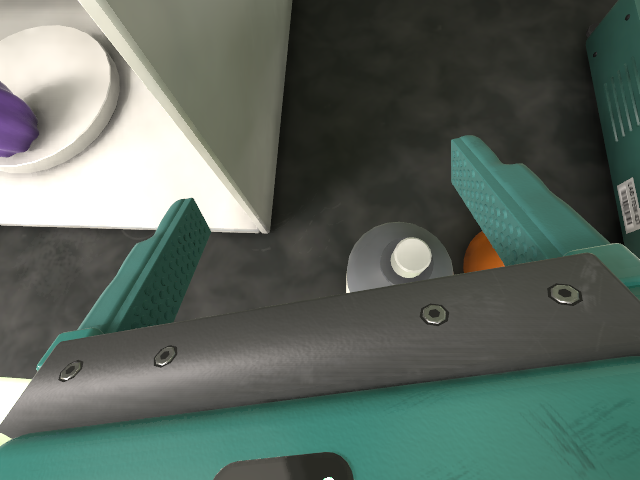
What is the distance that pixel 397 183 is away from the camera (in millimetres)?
377

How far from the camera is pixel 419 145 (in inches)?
15.25

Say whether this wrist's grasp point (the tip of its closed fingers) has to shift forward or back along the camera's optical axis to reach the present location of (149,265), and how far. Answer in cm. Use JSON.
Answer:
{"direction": "back", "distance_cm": 3.4}

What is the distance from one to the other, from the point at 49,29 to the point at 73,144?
17.7cm

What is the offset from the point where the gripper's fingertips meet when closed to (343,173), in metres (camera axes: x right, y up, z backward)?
(0.026, 0.052, -0.234)

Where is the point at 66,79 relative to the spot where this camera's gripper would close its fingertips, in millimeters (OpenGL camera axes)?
(-303, 169, -261)

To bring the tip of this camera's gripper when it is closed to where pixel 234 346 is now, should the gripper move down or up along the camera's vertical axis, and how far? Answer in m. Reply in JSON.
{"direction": "down", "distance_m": 0.042}

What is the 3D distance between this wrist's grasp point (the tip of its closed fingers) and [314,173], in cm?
24.2

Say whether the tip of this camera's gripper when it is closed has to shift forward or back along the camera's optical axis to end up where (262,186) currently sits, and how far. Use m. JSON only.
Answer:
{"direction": "forward", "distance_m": 0.182}

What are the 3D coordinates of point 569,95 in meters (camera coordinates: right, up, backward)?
(0.283, 0.164, -0.391)

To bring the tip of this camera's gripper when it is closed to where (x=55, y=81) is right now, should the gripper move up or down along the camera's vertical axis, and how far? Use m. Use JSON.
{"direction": "up", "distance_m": 0.167}

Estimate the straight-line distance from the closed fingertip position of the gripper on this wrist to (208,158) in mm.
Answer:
100

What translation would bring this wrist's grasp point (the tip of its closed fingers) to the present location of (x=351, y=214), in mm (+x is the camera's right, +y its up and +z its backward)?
(34, 5, -220)

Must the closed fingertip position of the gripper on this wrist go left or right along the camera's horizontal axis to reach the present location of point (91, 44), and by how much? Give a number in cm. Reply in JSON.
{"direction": "left", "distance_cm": 28.1}

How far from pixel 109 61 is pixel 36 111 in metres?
0.10

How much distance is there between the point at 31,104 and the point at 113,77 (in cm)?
9.8

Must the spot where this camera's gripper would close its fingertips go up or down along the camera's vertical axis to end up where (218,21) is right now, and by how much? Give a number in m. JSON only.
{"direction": "up", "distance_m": 0.113}

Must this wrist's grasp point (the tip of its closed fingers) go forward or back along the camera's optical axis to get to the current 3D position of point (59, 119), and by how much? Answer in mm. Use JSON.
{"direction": "forward", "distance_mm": 245}

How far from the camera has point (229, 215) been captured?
370 mm

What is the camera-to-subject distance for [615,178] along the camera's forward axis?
1.139 ft
